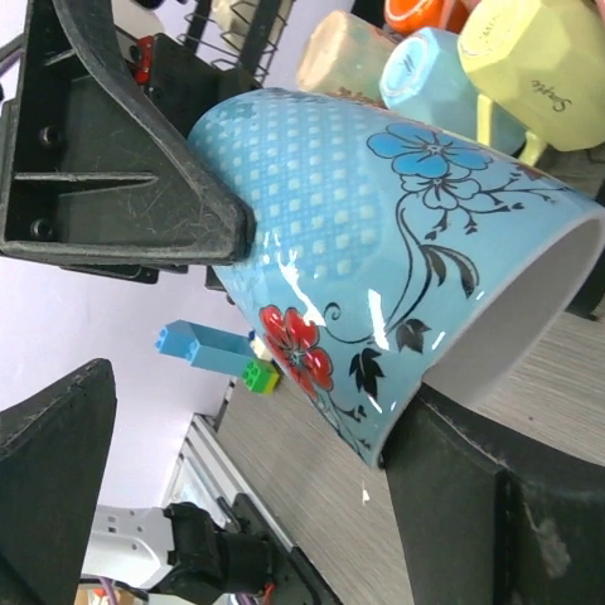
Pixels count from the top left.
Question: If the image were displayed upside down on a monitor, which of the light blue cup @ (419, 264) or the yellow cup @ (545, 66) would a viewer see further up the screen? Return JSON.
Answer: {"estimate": "the light blue cup"}

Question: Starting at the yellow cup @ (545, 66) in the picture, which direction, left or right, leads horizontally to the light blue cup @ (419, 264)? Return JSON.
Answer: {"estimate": "left"}

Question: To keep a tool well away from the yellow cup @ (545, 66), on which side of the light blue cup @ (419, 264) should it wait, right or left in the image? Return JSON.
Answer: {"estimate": "left"}

